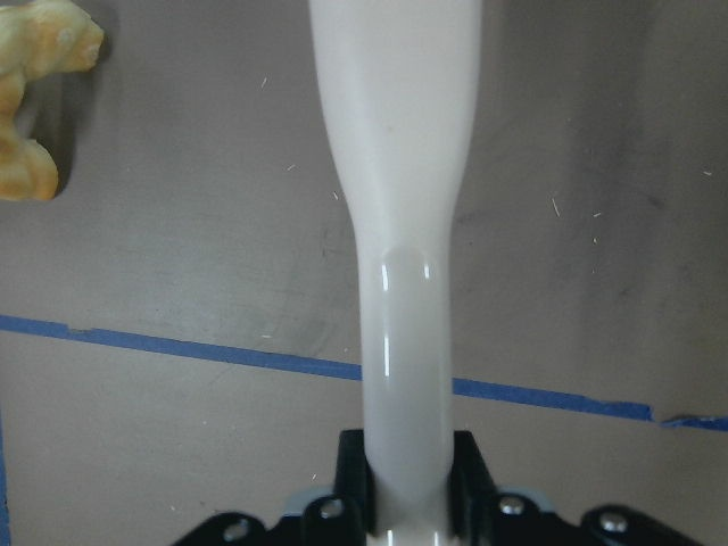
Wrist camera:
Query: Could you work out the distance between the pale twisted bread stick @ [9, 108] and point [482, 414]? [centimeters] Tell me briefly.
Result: About 29.1 centimeters apart.
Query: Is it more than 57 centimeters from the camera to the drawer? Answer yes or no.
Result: I don't see the drawer anywhere in the frame.
